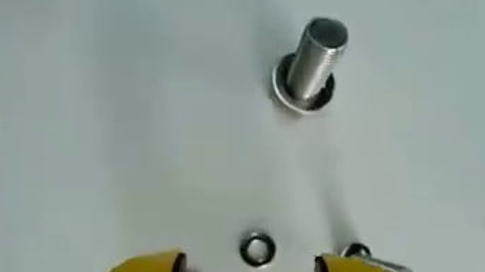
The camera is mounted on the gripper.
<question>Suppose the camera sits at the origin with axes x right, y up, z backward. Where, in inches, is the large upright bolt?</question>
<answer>(1.2, 1.1, -4.9)</answer>
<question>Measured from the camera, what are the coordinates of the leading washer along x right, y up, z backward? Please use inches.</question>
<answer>(0.5, -2.6, -5.9)</answer>
